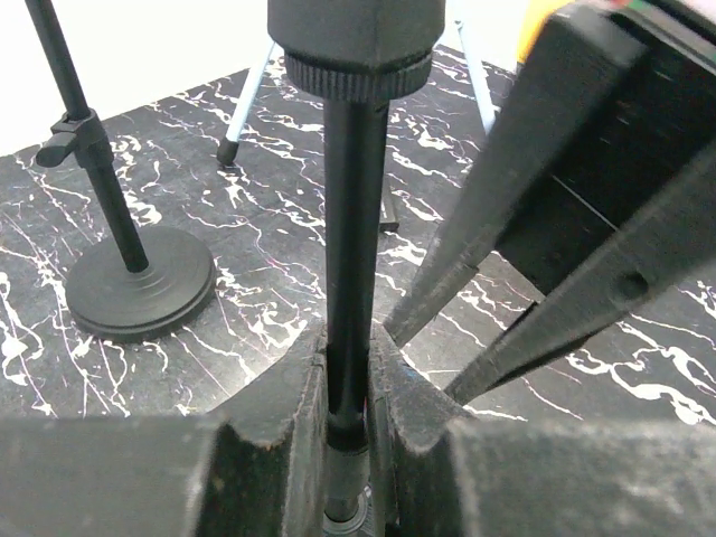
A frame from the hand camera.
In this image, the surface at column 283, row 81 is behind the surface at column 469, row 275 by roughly 48.9 centimeters.
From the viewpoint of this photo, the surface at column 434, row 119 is 58.9 centimeters away.
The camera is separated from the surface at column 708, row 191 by 10.4 centimeters.
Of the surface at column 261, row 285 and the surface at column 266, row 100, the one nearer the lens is the surface at column 261, row 285.
